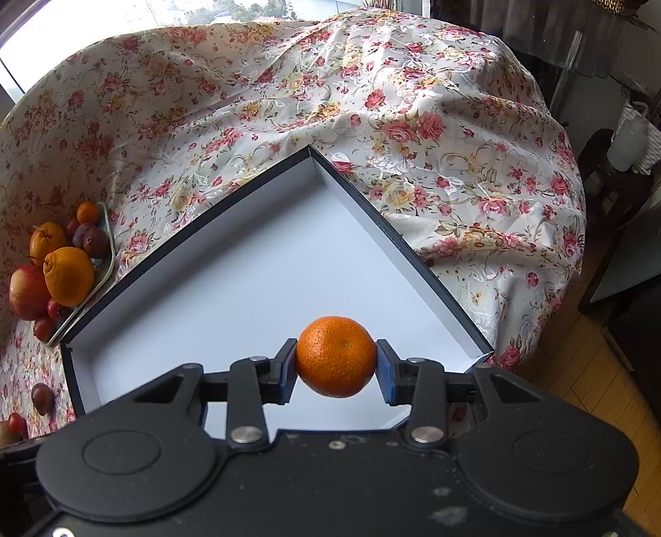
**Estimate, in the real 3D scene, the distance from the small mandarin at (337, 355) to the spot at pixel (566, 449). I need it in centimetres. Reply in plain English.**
The distance separating the small mandarin at (337, 355) and the spot at pixel (566, 449) is roughly 8.9 centimetres.

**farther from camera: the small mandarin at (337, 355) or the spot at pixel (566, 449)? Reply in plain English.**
Between the small mandarin at (337, 355) and the spot at pixel (566, 449), the object deeper in the scene is the small mandarin at (337, 355).

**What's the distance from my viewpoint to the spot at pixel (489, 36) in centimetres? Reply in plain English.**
The estimated depth of the spot at pixel (489, 36) from the camera is 30.2 centimetres.

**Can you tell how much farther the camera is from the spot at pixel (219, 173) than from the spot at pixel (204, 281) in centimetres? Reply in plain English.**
Measured from the camera, the spot at pixel (219, 173) sits behind the spot at pixel (204, 281) by 5.5 centimetres.

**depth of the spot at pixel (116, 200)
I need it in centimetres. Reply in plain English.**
The distance from the camera to the spot at pixel (116, 200) is 32.7 centimetres.

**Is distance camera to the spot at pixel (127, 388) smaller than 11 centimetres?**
Nope.

